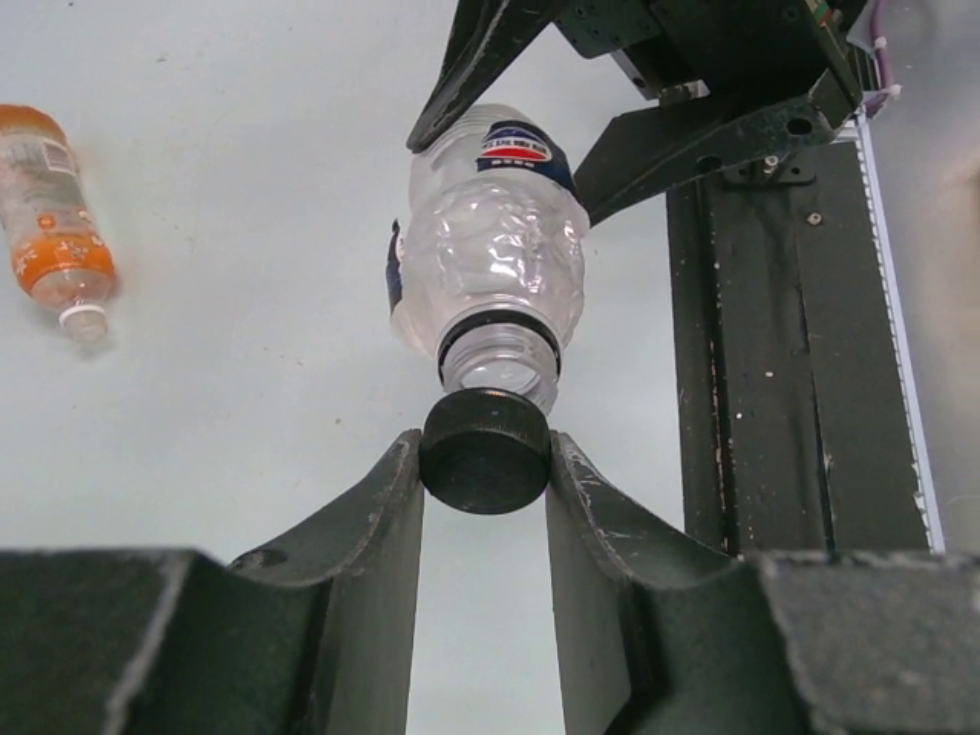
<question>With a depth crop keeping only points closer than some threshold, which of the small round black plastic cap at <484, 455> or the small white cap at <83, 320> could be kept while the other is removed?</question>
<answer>The small round black plastic cap.</answer>
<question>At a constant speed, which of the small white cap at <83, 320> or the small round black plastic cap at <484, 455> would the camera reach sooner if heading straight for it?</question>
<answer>The small round black plastic cap.</answer>
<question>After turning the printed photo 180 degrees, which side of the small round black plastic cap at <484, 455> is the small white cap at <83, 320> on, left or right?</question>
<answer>Right.</answer>
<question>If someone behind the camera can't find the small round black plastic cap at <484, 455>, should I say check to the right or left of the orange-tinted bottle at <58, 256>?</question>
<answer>Right.</answer>
